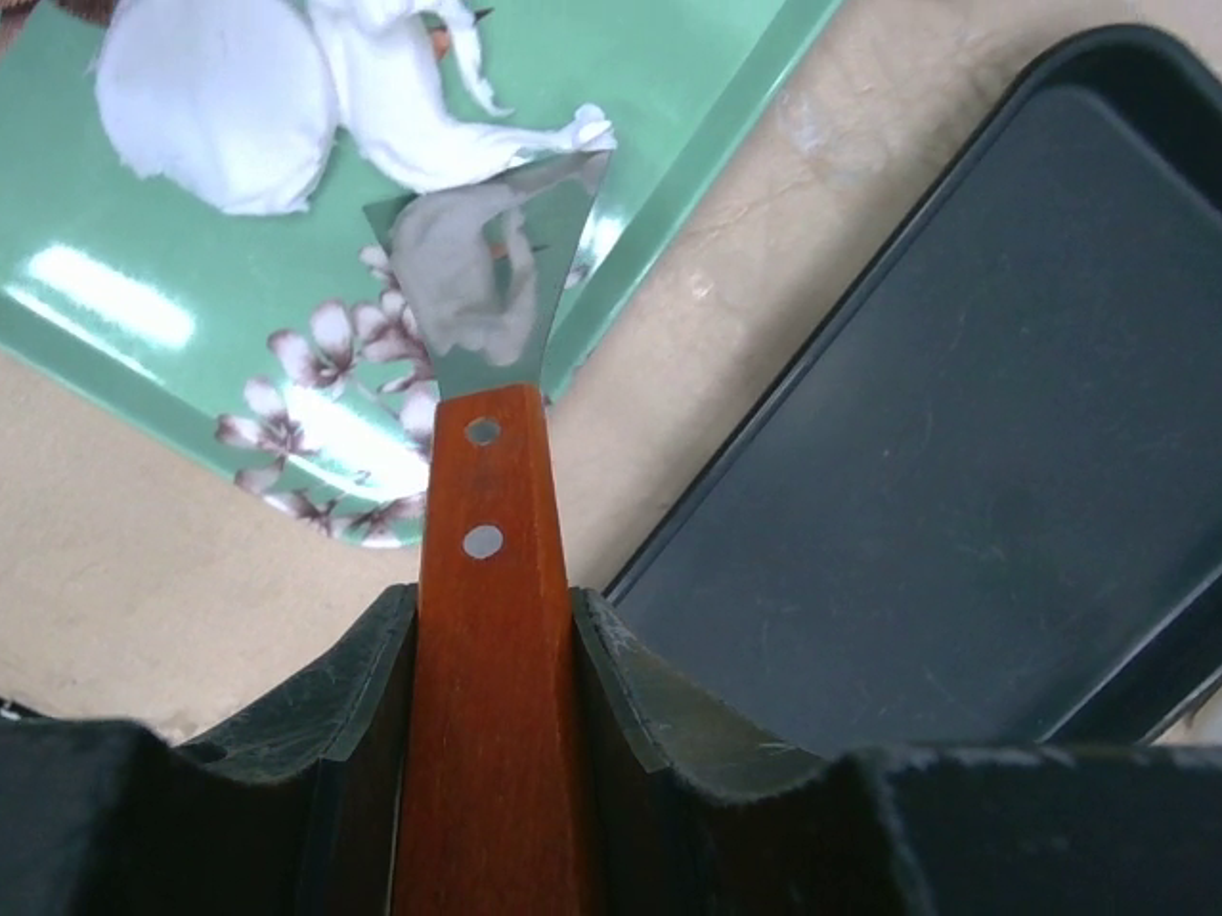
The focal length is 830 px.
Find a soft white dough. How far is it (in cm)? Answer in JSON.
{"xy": [217, 102], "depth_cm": 25.4}
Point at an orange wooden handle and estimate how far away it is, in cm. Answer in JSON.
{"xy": [498, 819], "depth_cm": 9.5}
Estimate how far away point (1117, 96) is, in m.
0.276
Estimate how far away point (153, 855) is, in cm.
4.0
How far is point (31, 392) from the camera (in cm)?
29.6
